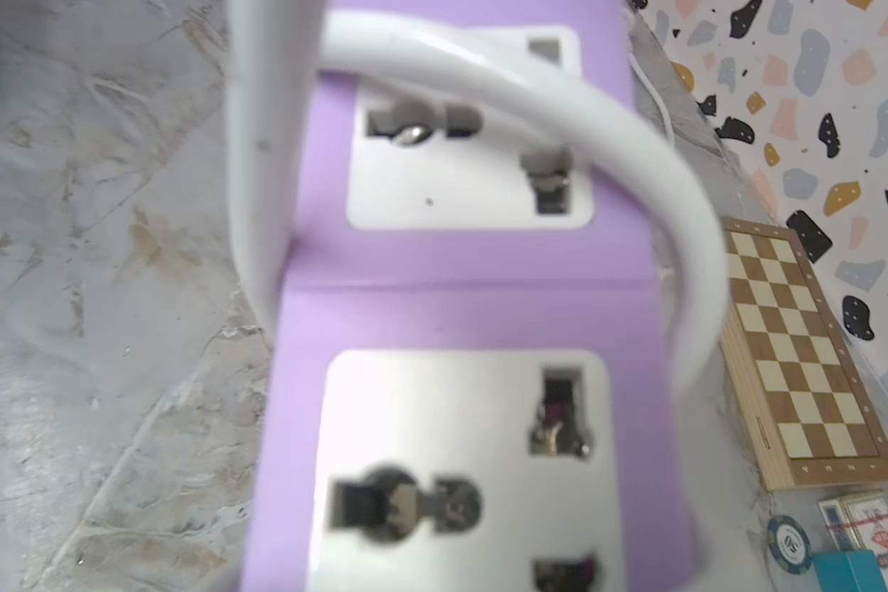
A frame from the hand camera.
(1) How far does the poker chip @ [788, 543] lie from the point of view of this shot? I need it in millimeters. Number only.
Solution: 374
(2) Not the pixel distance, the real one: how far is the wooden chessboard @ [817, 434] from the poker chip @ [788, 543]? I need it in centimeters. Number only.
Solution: 8.6
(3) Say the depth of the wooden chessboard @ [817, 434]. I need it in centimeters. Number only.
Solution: 39.1
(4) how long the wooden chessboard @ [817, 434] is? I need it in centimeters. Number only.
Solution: 23.8
